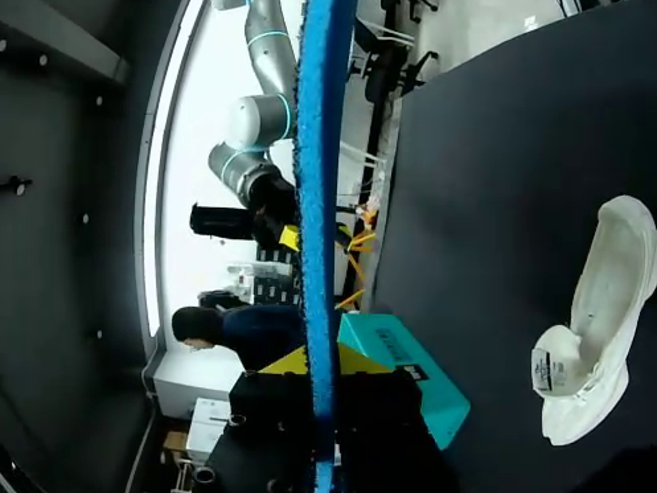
The picture puts the surface at (364, 197) at a depth of 3.21 m.
Comparing the surface at (550, 324) and the surface at (352, 283), the more distant object is the surface at (352, 283).
From the lens, the surface at (500, 287) is about 0.41 m away.
In camera coordinates, the surface at (413, 78) has a depth of 2.08 m.
The estimated depth of the surface at (499, 413) from the camera is 0.34 m.
The scene depth at the surface at (410, 33) is 2.34 m.
